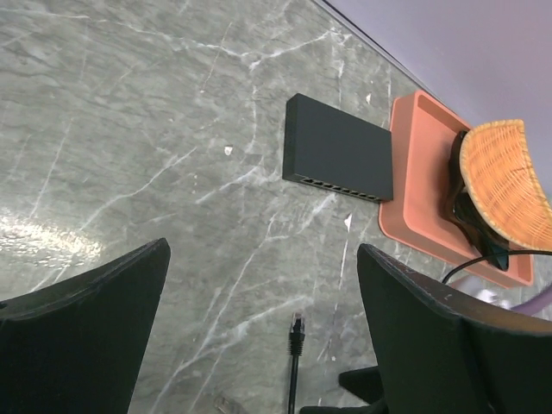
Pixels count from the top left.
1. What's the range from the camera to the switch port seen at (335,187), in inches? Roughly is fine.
16 inches
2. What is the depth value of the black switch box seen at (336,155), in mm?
405 millimetres
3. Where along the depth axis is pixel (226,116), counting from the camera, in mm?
364 millimetres
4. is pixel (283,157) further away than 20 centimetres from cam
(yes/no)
Yes
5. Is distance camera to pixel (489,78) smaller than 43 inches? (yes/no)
Yes
